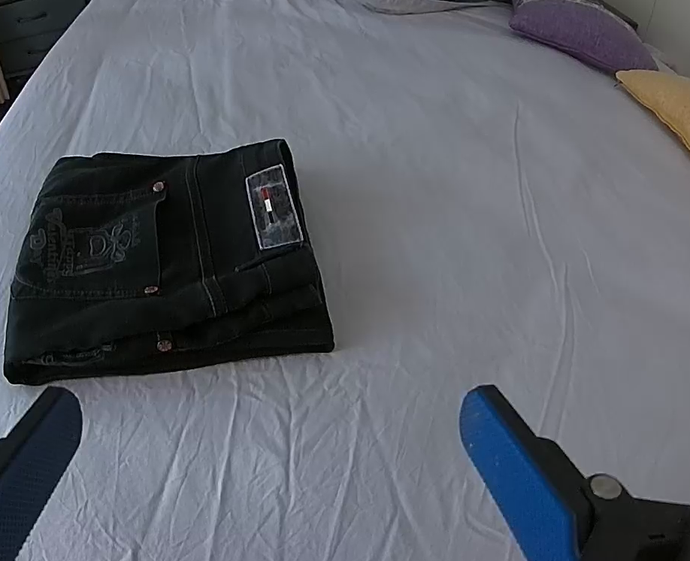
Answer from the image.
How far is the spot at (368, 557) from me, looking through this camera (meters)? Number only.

0.261

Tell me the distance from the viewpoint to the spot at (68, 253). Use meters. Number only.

0.324

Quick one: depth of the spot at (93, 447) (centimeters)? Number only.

27.7

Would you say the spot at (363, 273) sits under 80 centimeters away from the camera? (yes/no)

Yes

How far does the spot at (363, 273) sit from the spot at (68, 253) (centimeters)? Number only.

25.4

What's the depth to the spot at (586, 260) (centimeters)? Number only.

46.8

